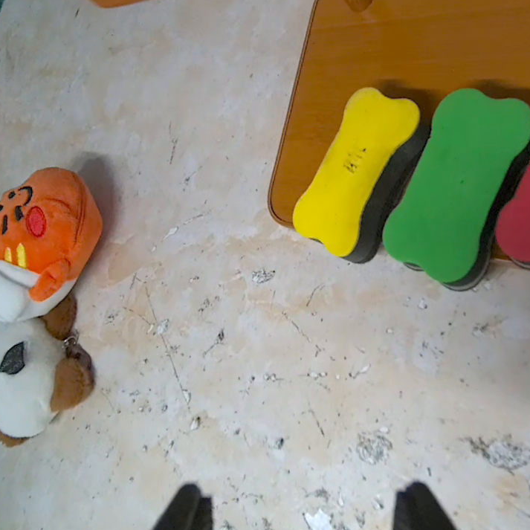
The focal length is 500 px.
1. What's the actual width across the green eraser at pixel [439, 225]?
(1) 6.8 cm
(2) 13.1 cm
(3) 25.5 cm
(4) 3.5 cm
4
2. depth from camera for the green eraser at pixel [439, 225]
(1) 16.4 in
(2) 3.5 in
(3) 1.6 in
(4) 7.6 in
4
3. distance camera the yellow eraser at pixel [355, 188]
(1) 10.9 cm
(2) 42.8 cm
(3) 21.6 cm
3
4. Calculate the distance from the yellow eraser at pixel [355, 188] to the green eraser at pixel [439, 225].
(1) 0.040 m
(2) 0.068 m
1
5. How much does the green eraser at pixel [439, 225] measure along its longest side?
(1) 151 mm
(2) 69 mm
2
